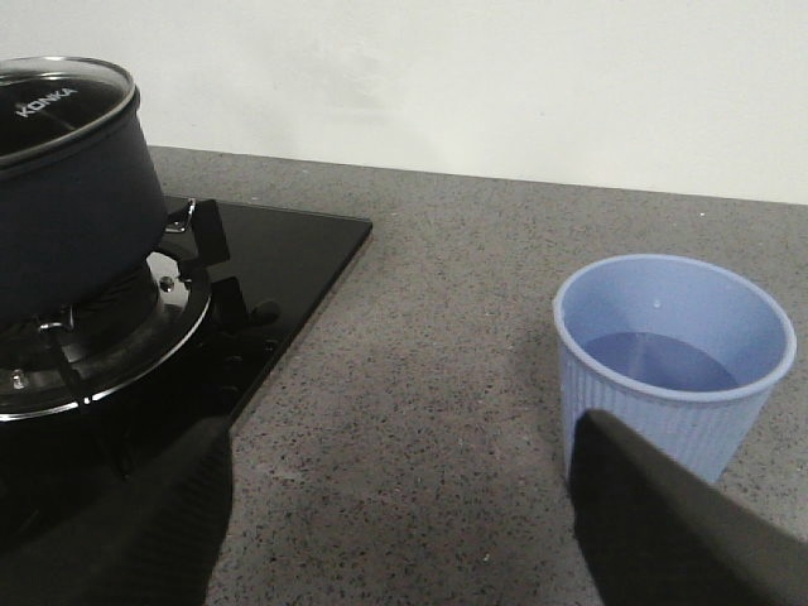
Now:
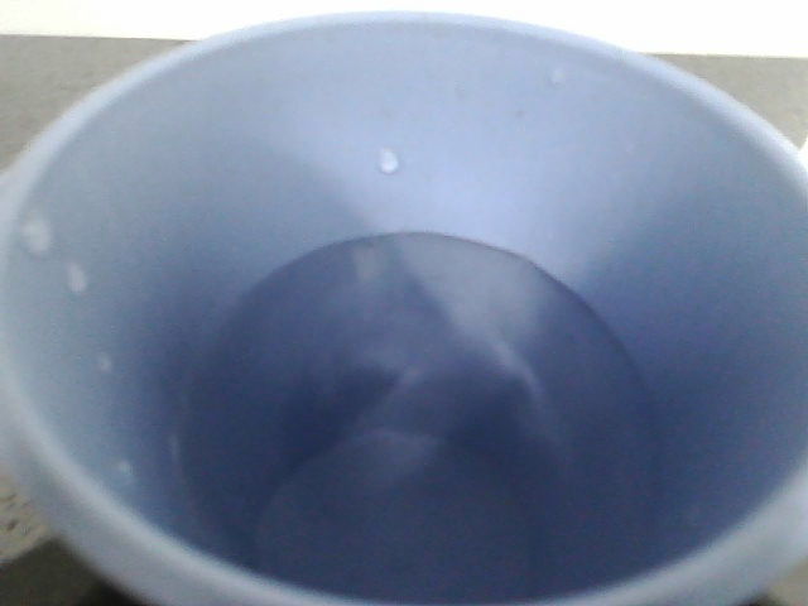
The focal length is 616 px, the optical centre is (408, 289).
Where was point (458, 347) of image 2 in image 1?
[676, 359]
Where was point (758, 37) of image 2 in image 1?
out of view
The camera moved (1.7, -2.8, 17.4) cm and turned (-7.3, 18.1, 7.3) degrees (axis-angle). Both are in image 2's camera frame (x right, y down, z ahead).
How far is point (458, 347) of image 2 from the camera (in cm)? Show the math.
Match in image 1: (676, 359)
Lens distortion: small
With the camera's turn undone = (676, 359) rotated by (7.3, -18.1, -7.3) degrees = (467, 257)
Disparity in y = 257 - 347 = -90 px
Pixels from centre = 257 - 289 = -32 px
Depth = (focal length * move down - pixels from centre * move ahead) / disparity = (616 * (-2.8) - (-32) * 17.4) / (-90) = (-1724.8 - (-556.8)) / (-90) = -1168 / (-90) = 13.0 cm
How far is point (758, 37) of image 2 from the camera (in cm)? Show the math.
Match in image 1: out of view, so can't triangulate
Depth by eye ≈ 38.6 cm
